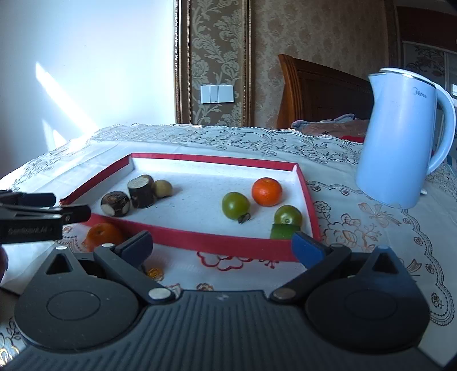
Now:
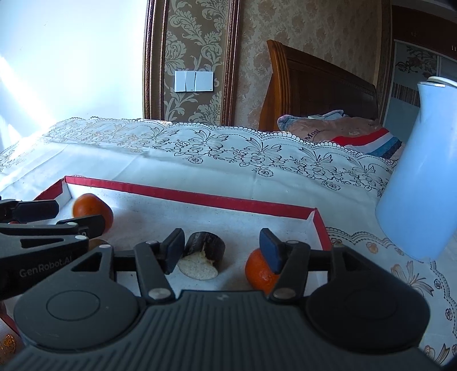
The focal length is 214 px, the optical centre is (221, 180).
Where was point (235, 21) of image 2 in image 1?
[248, 40]
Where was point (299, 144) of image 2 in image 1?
[301, 137]
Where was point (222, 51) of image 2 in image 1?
[239, 67]
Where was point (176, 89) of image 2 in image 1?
[202, 101]
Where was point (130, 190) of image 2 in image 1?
[180, 158]
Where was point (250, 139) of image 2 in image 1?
[262, 135]
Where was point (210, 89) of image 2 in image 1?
[231, 100]
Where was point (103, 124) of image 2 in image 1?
[145, 128]
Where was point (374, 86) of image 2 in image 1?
hidden
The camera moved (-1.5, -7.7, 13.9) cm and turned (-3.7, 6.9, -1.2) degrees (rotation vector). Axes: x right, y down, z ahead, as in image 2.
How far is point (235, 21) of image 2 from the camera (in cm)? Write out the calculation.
Same point in image 1: (248, 40)
Lens distortion: too large to triangulate
Depth ≈ 75.6 cm
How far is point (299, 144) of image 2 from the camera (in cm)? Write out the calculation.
Same point in image 1: (301, 137)
Lens distortion: too large to triangulate
Depth ≈ 47.0 cm
